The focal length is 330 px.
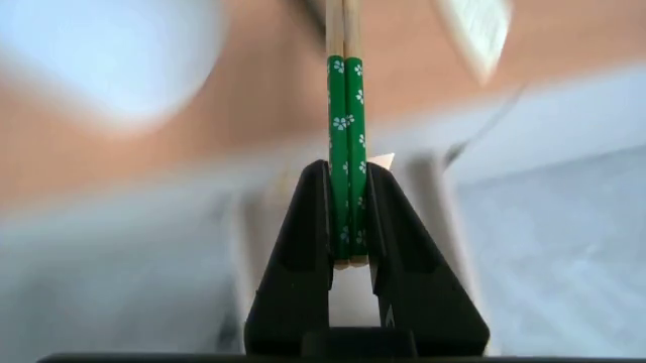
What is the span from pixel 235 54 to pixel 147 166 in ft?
0.383

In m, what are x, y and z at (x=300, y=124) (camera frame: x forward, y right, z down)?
(0.254, -0.016, -0.044)

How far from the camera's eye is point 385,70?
9.90 inches

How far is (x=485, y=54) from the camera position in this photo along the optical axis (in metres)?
0.244

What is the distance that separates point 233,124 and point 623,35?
0.960ft

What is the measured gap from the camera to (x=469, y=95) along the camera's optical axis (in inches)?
9.47

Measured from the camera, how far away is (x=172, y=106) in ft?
0.893

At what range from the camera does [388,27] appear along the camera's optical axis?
10.16 inches

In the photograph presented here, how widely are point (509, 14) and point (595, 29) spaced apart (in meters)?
0.059

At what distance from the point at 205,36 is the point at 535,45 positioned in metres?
0.258

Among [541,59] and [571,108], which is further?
[571,108]

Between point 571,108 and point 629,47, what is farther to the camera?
point 571,108

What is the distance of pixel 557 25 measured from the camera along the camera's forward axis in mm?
240

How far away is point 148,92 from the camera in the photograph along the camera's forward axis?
10.70 inches

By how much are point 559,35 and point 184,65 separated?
0.290 m

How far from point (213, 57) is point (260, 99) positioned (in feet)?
0.190

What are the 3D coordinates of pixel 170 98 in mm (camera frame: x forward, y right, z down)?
(272, -125, -69)

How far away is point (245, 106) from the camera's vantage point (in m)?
0.264

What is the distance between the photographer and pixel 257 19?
0.278 m

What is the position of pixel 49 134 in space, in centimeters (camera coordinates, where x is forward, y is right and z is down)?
(29.1, -24.0, -4.1)
